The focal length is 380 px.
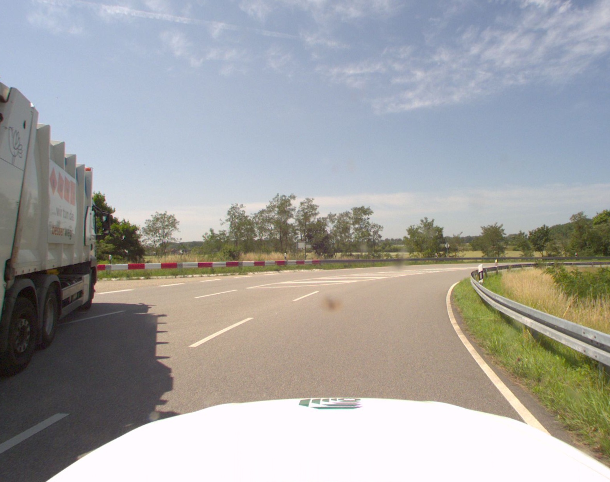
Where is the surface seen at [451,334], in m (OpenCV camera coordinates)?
(2.89, 1.81, 7.25)

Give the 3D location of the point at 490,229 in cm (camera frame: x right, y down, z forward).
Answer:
(2773, -164, 5522)

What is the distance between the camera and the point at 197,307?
10.6 metres

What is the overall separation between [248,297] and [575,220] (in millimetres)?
68831

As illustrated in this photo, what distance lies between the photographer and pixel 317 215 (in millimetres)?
41639

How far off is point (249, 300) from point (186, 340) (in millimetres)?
5683

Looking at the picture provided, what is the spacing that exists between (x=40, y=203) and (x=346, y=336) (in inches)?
210

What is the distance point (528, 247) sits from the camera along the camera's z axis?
6008 cm

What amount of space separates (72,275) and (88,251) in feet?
2.15

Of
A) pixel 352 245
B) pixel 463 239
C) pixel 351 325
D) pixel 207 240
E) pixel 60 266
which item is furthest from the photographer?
pixel 463 239

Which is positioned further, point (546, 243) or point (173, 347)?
point (546, 243)

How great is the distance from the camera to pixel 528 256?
58.4m

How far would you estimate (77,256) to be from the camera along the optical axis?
8048 millimetres

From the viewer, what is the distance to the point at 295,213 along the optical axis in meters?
39.7

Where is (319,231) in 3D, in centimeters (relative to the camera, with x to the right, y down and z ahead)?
(181, -113, 4512)

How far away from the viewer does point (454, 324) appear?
8388mm

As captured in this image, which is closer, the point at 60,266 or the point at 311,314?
the point at 60,266

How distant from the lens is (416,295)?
14370 millimetres

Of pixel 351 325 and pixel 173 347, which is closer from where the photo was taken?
pixel 173 347

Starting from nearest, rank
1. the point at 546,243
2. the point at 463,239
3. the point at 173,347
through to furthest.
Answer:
the point at 173,347, the point at 463,239, the point at 546,243

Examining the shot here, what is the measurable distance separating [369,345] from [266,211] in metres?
34.8

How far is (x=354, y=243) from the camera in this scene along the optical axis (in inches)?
1715

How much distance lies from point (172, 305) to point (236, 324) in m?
3.73
